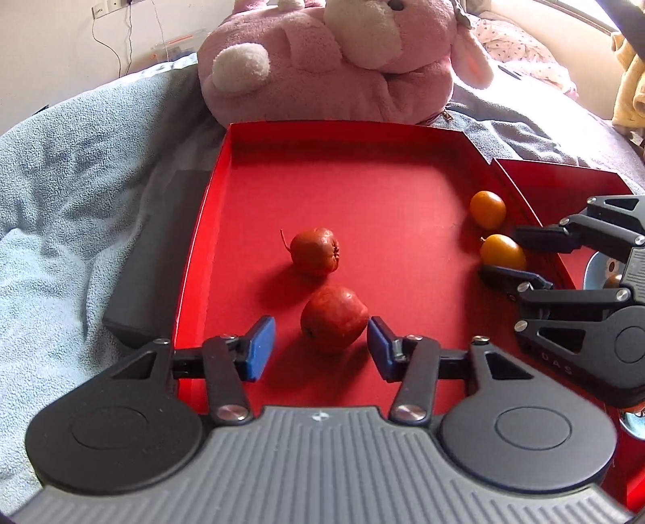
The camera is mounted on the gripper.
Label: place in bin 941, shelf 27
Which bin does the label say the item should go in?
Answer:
The item should go in bin 941.
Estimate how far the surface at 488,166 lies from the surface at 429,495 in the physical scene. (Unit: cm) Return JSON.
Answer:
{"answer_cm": 27.2}
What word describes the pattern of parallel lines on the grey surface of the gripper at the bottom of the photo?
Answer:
Ridged
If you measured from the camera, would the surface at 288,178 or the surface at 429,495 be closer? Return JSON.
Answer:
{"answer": "surface at 429,495"}
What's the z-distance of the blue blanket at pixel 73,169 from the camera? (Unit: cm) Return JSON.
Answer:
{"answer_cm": 23.4}
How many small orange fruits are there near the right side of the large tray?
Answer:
Two orange fruits
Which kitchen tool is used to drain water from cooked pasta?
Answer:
A colander
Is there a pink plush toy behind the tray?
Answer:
Yes, there is
